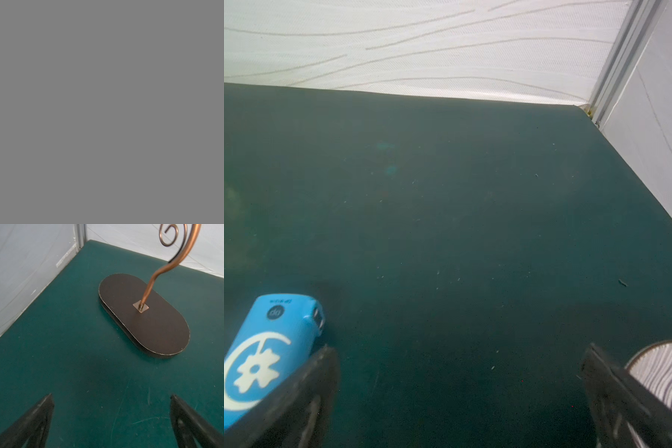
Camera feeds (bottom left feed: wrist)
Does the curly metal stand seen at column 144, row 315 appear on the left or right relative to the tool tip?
Right
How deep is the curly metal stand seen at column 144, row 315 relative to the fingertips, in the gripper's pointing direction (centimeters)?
About 17.2 cm
